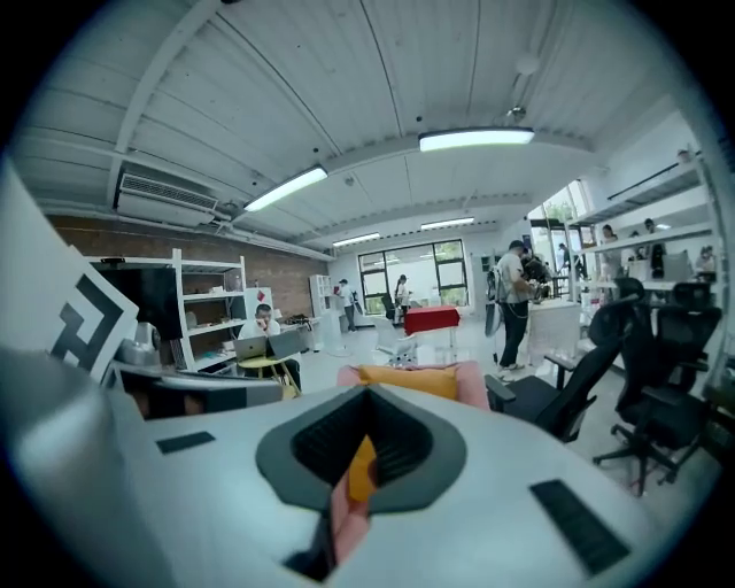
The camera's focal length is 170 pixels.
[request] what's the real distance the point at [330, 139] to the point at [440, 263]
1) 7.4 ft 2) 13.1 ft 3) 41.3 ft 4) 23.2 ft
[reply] 2) 13.1 ft
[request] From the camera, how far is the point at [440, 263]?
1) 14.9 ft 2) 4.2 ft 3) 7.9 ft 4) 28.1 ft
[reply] 1) 14.9 ft
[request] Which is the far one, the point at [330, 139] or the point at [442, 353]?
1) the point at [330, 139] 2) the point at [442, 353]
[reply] 2) the point at [442, 353]
